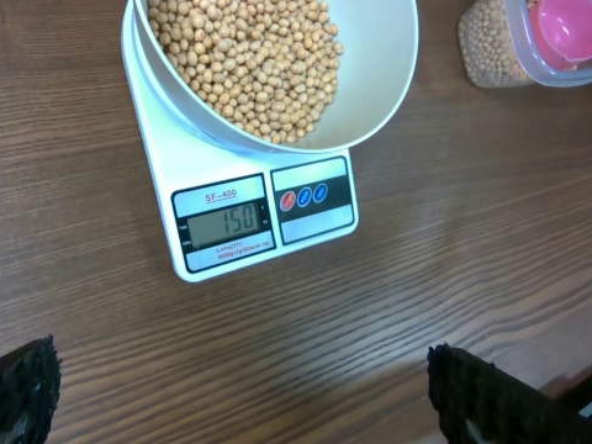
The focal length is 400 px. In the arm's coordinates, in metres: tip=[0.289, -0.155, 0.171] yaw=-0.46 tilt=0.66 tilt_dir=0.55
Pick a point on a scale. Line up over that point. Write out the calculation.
Scale: at (257, 204)
Spot straight below the gripper: (146, 295)
Gap right in the picture ≈ 0.070 m
Gap up in the picture ≈ 0.063 m
Picture right, in the arm's axes = (cos(yaw), sin(yaw)) = (cos(-0.46), sin(-0.46)) = (0.896, -0.444)
Picture up, in the arm's axes = (-sin(yaw), cos(yaw)) = (0.444, 0.896)
Move = gap right · picture right + gap up · picture up = 0.070 · (0.896, -0.444) + 0.063 · (0.444, 0.896) = (0.091, 0.025) m
Target = tip + move = (0.289, -0.155) + (0.091, 0.025) = (0.380, -0.130) m
Distance to move = √(0.091² + 0.025²) = 0.094 m
Already lined up (within 0.02 m)? 0.094 ≥ 0.02, so no
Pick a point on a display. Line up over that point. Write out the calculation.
Display: at (221, 226)
Spot straight below the gripper: (146, 295)
Gap right in the picture ≈ 0.045 m
Gap up in the picture ≈ 0.046 m
Picture right, in the arm's axes = (cos(yaw), sin(yaw)) = (cos(-0.46), sin(-0.46)) = (0.896, -0.444)
Picture up, in the arm's axes = (-sin(yaw), cos(yaw)) = (0.444, 0.896)
Move = gap right · picture right + gap up · picture up = 0.045 · (0.896, -0.444) + 0.046 · (0.444, 0.896) = (0.061, 0.021) m
Target = tip + move = (0.289, -0.155) + (0.061, 0.021) = (0.350, -0.134) m
Distance to move = √(0.061² + 0.021²) = 0.065 m
Already lined up (within 0.02 m)? 0.065 ≥ 0.02, so no
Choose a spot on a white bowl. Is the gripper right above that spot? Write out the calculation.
White bowl: at (378, 22)
Spot straight below the gripper: (146, 295)
Gap right in the picture ≈ 0.128 m
Gap up in the picture ≈ 0.176 m
Picture right, in the arm's axes = (cos(yaw), sin(yaw)) = (cos(-0.46), sin(-0.46)) = (0.896, -0.444)
Picture up, in the arm's axes = (-sin(yaw), cos(yaw)) = (0.444, 0.896)
Move = gap right · picture right + gap up · picture up = 0.128 · (0.896, -0.444) + 0.176 · (0.444, 0.896) = (0.193, 0.101) m
Target = tip + move = (0.289, -0.155) + (0.193, 0.101) = (0.482, -0.054) m
Distance to move = √(0.193² + 0.101²) = 0.218 m
Lined up (within 0.02 m)? 0.218 ≥ 0.02, so no
